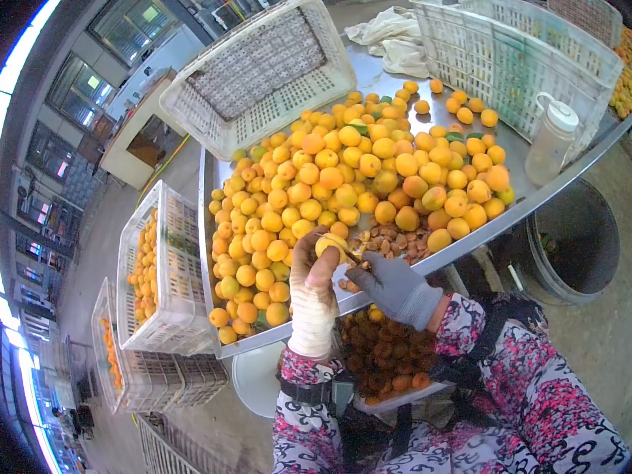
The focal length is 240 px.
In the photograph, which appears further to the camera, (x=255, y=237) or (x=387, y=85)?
(x=387, y=85)

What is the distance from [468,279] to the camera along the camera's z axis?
677mm

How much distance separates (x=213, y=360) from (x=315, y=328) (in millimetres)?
869

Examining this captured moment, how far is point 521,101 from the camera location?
317 millimetres

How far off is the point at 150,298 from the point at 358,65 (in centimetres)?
103.6

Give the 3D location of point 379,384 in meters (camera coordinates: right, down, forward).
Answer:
(0.145, 0.353, 0.484)

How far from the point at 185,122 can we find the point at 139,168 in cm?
203.2

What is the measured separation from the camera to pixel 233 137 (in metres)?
0.80

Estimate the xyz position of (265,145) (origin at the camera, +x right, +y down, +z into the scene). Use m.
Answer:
(-0.149, -0.265, 0.662)

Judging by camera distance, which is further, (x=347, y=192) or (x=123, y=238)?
(x=123, y=238)

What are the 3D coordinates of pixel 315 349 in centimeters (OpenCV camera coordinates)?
(-0.2, 14.6, 29.0)

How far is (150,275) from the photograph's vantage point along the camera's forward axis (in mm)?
590

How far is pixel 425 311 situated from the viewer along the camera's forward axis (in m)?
0.25

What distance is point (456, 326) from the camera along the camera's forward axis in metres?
0.22

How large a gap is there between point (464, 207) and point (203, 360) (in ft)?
3.44

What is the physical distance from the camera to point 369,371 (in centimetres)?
51.1

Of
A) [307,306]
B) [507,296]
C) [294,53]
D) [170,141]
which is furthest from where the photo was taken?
[170,141]

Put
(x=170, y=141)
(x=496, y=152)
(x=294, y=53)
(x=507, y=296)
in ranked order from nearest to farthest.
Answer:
(x=496, y=152)
(x=507, y=296)
(x=294, y=53)
(x=170, y=141)

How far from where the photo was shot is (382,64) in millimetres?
653

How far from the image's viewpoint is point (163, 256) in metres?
0.55

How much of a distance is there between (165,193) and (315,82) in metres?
0.64

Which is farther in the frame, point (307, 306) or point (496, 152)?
point (496, 152)

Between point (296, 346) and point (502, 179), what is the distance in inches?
17.00
